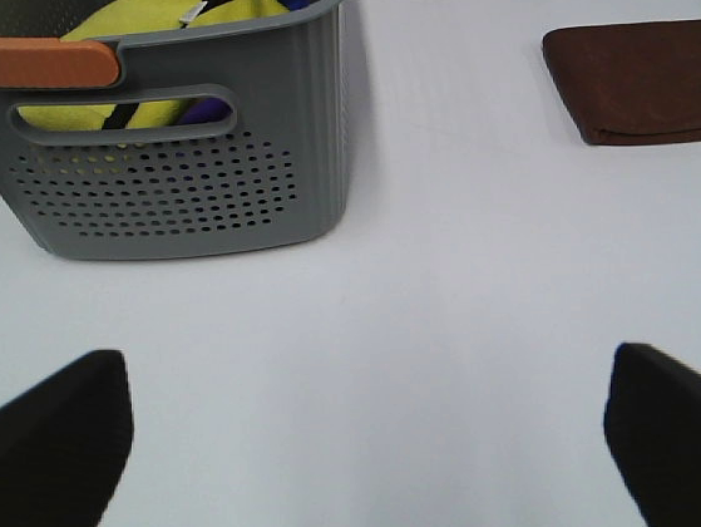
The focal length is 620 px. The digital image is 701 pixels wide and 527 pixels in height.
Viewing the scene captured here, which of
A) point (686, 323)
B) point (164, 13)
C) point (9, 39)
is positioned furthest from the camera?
point (164, 13)

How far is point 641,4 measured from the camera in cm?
59.5

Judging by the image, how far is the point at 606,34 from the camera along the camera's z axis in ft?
1.79

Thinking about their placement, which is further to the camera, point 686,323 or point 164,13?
point 164,13

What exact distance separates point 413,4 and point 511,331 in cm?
38.1

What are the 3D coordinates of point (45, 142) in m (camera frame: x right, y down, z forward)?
(-0.160, -0.064, 0.330)

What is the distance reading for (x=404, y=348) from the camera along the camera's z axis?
388 mm

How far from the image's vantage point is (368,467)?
348 mm

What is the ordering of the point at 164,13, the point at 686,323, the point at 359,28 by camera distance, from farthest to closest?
the point at 359,28
the point at 164,13
the point at 686,323

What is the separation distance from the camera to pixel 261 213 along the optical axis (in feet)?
1.31

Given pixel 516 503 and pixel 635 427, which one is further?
pixel 516 503

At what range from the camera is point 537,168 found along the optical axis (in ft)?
1.55

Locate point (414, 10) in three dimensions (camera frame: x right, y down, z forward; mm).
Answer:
(64, -254, 609)

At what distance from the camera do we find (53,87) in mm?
290

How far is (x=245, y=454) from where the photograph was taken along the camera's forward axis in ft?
1.17

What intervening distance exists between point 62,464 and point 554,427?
308mm

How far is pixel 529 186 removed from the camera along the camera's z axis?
0.46 metres

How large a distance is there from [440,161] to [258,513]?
0.28m

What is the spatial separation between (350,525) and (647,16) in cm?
53.2

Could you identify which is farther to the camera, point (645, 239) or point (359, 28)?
point (359, 28)

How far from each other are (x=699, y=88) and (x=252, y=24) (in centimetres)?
40.0

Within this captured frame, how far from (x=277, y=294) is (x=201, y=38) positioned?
0.604ft

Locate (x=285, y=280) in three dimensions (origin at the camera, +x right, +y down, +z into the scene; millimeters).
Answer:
(-44, 11, 423)
